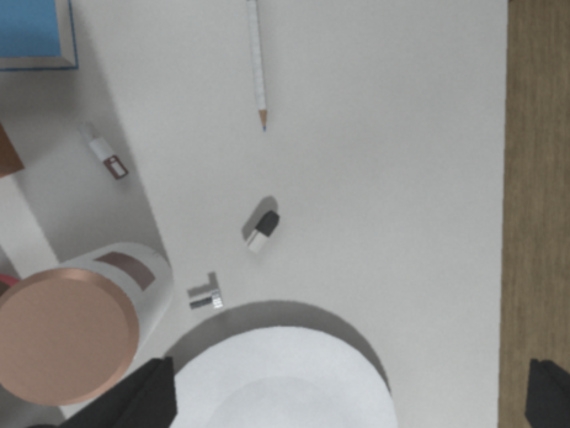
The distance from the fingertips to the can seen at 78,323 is 15.8 centimeters.
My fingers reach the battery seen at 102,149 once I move 17.5 centimeters left, 4.1 centimeters up and 20.6 centimeters forward.
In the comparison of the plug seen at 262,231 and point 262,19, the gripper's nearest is the plug seen at 262,231.
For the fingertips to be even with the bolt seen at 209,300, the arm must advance 20.3 centimeters.
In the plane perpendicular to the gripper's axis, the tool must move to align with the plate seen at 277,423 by 5.8 centimeters left and 17.6 centimeters down.
